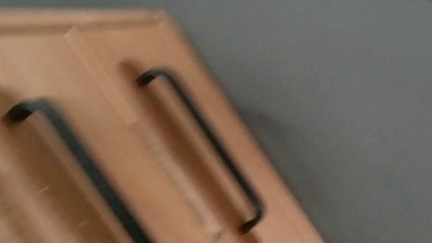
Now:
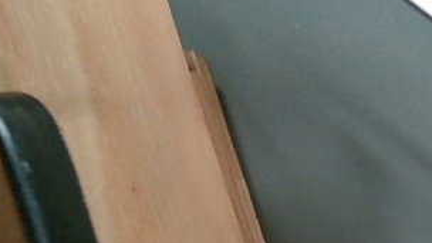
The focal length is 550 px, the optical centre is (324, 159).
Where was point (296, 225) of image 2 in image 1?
[261, 107]
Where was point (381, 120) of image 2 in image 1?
[297, 19]
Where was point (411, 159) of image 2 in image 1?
[323, 39]
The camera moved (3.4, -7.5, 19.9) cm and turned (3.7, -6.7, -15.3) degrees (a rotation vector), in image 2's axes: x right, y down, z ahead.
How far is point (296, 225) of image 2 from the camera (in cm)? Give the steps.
Same point in image 1: (261, 107)
Lens distortion: small
With the camera's turn undone = (261, 107) rotated by (-3.7, 6.7, 15.3) degrees = (336, 136)
Parallax in y = 136 - 225 = -89 px
Pixels from centre = 136 - 159 = -23 px
Depth = (focal length * move down - pixels from centre * move ahead) / parallax = (550 * (-7.5) - (-23) * 19.9) / (-89) = (-4125 - (-457.7)) / (-89) = -3667.3 / (-89) = 41.2 cm
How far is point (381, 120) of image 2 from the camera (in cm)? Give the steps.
Same point in image 1: (297, 19)
Lens distortion: small
With the camera's turn undone = (297, 19) rotated by (-3.7, 6.7, 15.3) degrees = (393, 62)
Parallax in y = 62 - 120 = -58 px
Pixels from centre = 62 - 159 = -97 px
Depth = (focal length * move down - pixels from centre * move ahead) / parallax = (550 * (-7.5) - (-97) * 19.9) / (-58) = (-4125 - (-1930.3)) / (-58) = -2194.7 / (-58) = 37.8 cm
